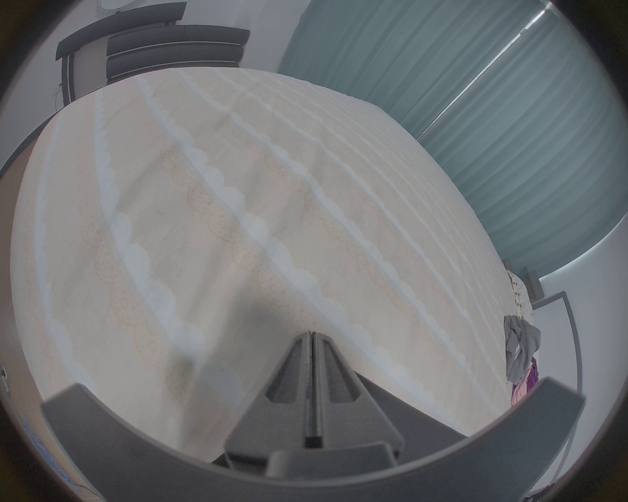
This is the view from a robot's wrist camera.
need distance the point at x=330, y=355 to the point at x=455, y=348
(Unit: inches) approximately 8.6 in
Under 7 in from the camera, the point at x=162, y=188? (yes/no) yes
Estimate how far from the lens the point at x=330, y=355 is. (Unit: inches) approximately 2.9 in
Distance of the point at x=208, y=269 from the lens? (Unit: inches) approximately 3.6 in
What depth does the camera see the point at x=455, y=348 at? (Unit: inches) approximately 6.5 in
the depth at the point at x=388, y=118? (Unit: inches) approximately 29.5 in
